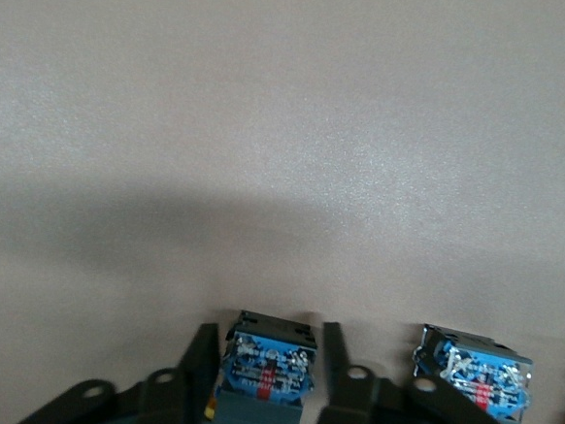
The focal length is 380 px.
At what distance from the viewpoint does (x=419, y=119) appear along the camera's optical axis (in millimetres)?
165

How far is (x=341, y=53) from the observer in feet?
0.536

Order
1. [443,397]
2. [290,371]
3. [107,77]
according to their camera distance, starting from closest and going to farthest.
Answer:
[443,397], [290,371], [107,77]

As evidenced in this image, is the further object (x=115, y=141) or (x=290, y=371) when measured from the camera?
(x=115, y=141)

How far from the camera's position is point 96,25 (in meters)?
0.162

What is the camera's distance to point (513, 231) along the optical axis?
167 mm

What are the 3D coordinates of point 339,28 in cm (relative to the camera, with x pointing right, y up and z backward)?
(2.5, 8.1, -16.3)

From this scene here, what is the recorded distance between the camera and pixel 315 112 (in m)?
0.164

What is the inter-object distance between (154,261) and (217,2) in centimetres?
11.6

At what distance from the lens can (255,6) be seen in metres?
0.162

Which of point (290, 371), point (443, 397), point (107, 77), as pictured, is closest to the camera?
point (443, 397)

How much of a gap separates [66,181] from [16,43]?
63 millimetres

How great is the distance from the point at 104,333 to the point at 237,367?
68 millimetres

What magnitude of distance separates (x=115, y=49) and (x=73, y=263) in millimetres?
94

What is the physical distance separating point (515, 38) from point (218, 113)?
5.43 inches

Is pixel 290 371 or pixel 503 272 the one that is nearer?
pixel 290 371

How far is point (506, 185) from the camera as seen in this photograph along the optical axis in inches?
6.53

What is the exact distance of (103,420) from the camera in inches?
4.13

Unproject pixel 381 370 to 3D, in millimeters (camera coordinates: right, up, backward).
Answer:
(44, -71, -168)

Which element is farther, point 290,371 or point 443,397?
point 290,371

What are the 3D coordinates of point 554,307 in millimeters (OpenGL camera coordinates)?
(125, -44, -168)

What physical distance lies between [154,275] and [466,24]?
0.178 m

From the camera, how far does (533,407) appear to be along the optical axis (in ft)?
0.556
